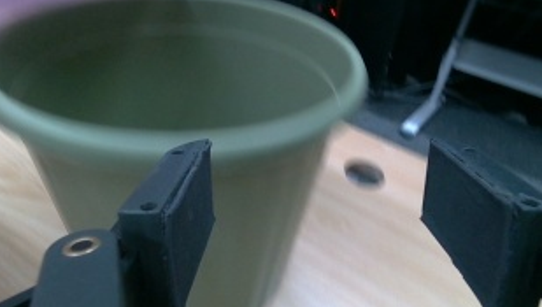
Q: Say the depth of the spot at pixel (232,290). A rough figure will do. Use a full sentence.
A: The depth of the spot at pixel (232,290) is 25 centimetres.
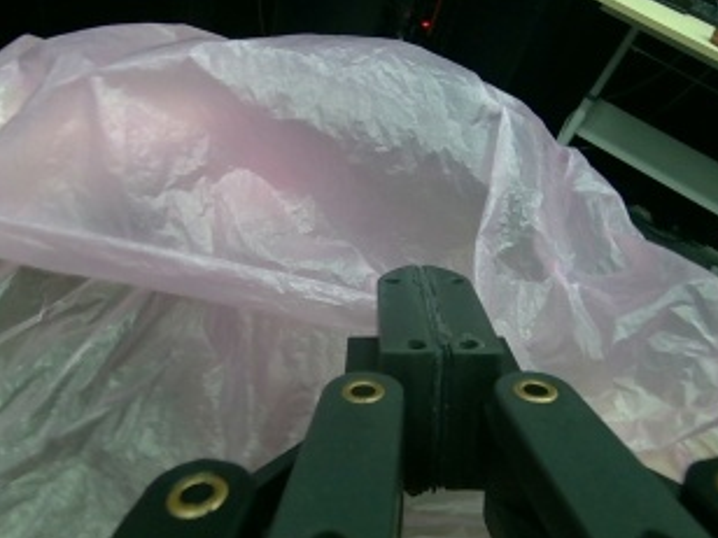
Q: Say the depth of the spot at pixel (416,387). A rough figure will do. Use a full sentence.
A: The depth of the spot at pixel (416,387) is 8 centimetres.
